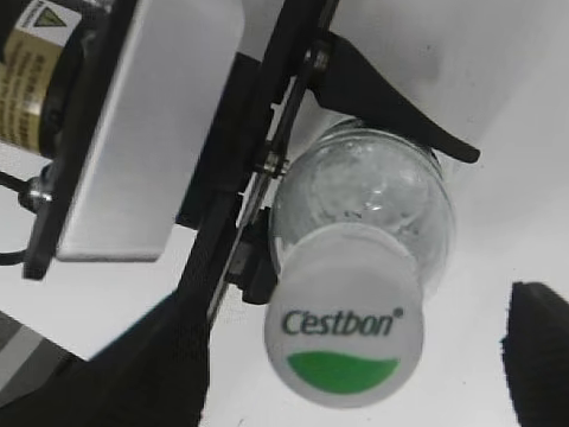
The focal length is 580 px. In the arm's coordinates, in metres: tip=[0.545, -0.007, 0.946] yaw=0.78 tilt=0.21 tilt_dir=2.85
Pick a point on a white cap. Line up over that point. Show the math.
White cap: at (344, 330)
Going straight down, the gripper lands at: (359, 329)
Error right in the image ≈ -0.002 m
Error up in the image ≈ 0.004 m
Image right, in the arm's axes = (cos(yaw), sin(yaw)) = (cos(0.78), sin(0.78)) = (0.711, 0.703)
Image up, in the arm's axes = (-sin(yaw), cos(yaw)) = (-0.703, 0.711)
Move = error right × image right + error up × image up = -0.002 × (0.711, 0.703) + 0.004 × (-0.703, 0.711) = (-0.004, 0.001) m
Target = tip + move = (0.545, -0.007) + (-0.004, 0.001) = (0.541, -0.006) m
Length of the move = √((-0.004)² + 0.001²) = 0.004 m
Lined up before the move (within 0.02 m)? 0.004 < 0.02, so yes
